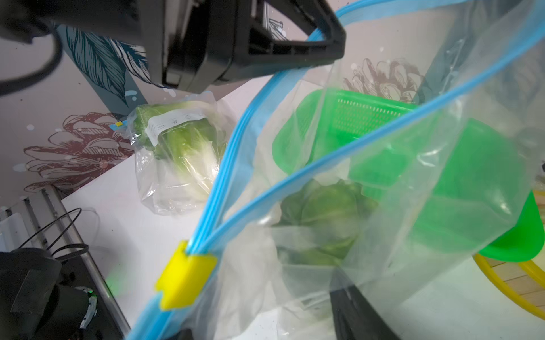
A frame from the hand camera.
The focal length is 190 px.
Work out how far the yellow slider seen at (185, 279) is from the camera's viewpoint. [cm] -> approximately 6.3cm
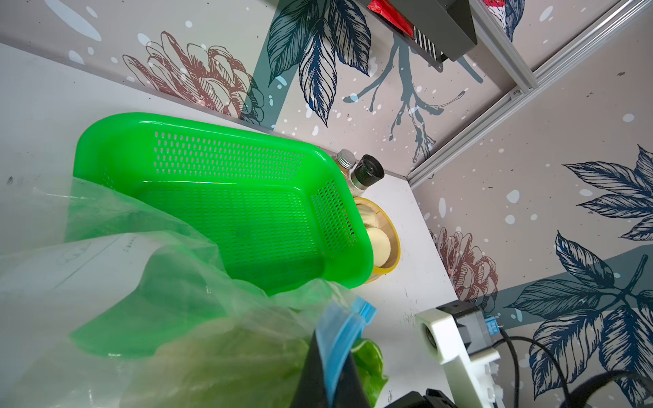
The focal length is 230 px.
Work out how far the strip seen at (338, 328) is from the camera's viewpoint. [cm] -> approximately 8.5cm
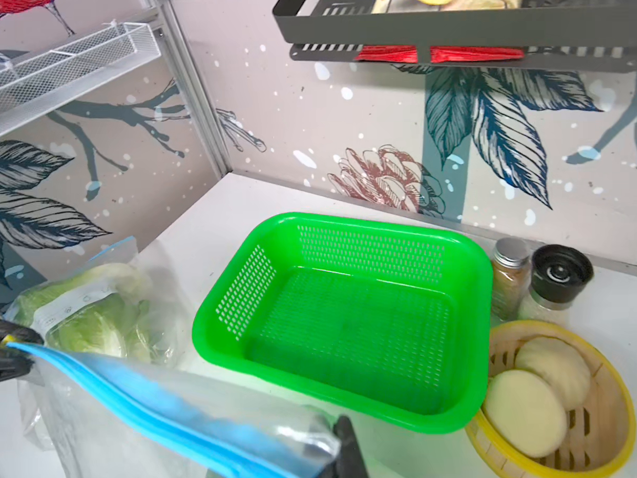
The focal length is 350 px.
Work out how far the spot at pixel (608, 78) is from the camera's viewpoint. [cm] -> approximately 45.2cm
